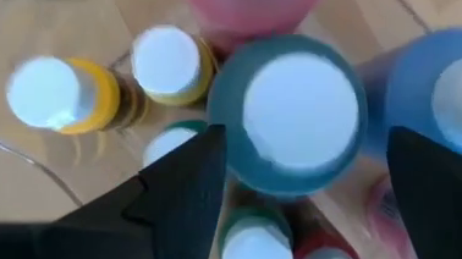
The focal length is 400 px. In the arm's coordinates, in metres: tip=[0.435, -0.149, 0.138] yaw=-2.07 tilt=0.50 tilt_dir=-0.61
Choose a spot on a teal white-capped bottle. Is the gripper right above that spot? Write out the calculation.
Teal white-capped bottle: pixel (295, 114)
Going straight down, the gripper lands at: (311, 143)
Offset right in the picture ≈ -0.005 m
Offset up in the picture ≈ 0.009 m
Picture right, in the arm's axes = (cos(yaw), sin(yaw)) = (cos(-2.07), sin(-2.07)) = (-0.479, -0.878)
Picture up, in the arm's axes = (-sin(yaw), cos(yaw)) = (0.878, -0.479)
Move = offset right × picture right + offset up × picture up = -0.005 × (-0.479, -0.878) + 0.009 × (0.878, -0.479) = (0.010, 0.000) m
New position = tip + move = (0.435, -0.149) + (0.010, 0.000) = (0.445, -0.149) m
Distance to move = √(0.010² + 0.000²) = 0.010 m
Lined up (within 0.02 m)? 0.010 < 0.02, so yes
